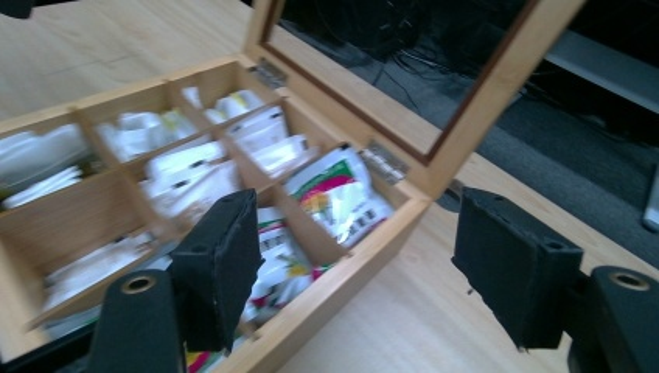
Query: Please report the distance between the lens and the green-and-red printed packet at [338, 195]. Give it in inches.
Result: 9.9
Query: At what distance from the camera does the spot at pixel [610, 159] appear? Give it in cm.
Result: 162.9
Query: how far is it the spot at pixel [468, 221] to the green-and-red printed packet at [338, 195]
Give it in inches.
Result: 6.5
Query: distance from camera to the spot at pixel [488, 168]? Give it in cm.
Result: 39.4
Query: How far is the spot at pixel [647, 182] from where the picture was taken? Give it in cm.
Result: 155.3
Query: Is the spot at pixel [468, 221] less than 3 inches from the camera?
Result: No
